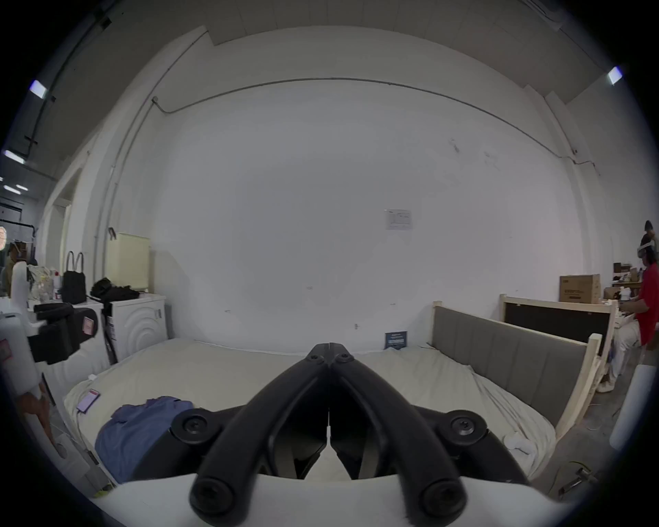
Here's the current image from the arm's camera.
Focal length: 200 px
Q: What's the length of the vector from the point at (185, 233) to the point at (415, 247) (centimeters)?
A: 196.0 cm
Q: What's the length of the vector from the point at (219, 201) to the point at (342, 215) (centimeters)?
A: 104.0 cm
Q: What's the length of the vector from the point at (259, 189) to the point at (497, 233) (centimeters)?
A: 225.0 cm
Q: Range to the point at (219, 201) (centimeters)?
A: 143.5 cm
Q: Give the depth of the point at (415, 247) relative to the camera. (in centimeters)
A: 142.8 cm
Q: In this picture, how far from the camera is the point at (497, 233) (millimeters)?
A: 1444 mm
